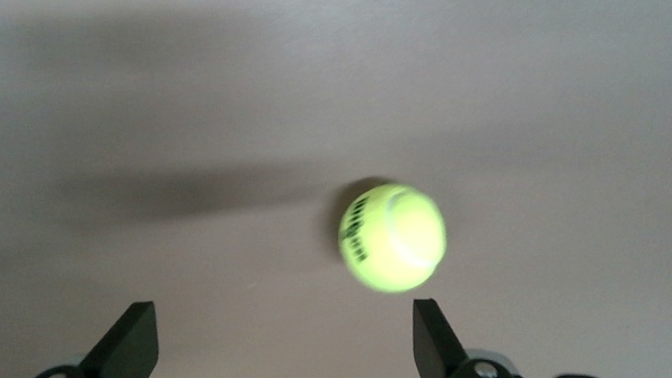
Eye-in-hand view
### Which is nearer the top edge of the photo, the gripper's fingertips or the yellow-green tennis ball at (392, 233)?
The yellow-green tennis ball at (392, 233)

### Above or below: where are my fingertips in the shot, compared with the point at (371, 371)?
Above

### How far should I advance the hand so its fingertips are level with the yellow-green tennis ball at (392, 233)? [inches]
3.8 inches

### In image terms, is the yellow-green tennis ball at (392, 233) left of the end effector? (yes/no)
No

